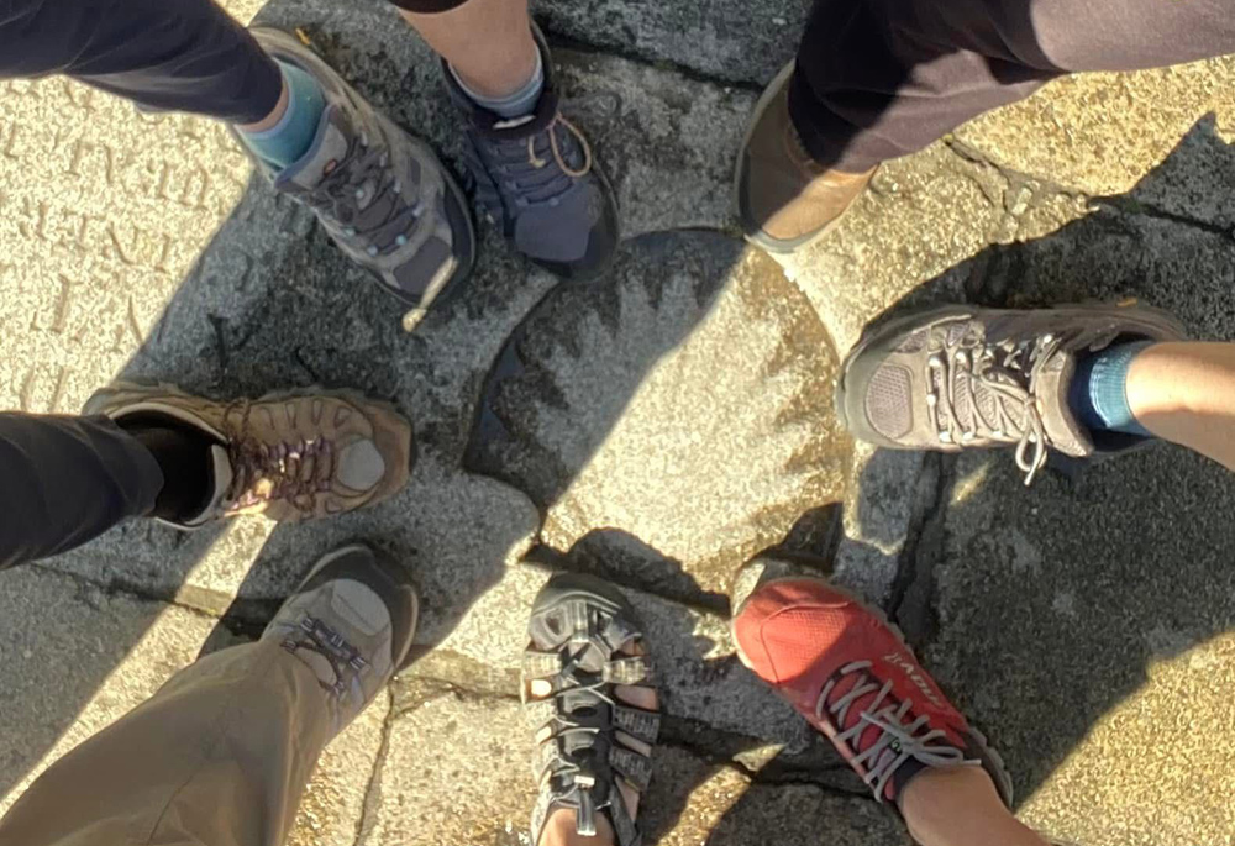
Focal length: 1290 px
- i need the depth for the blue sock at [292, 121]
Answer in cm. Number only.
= 92.5
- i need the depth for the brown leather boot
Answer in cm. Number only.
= 103.8
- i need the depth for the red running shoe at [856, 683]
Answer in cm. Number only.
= 108.5
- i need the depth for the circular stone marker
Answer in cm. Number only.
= 110.0
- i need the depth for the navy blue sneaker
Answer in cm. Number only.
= 101.0
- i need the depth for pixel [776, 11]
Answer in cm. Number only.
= 109.2
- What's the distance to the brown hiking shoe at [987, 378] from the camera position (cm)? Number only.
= 98.3
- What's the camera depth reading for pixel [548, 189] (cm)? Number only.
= 101.7
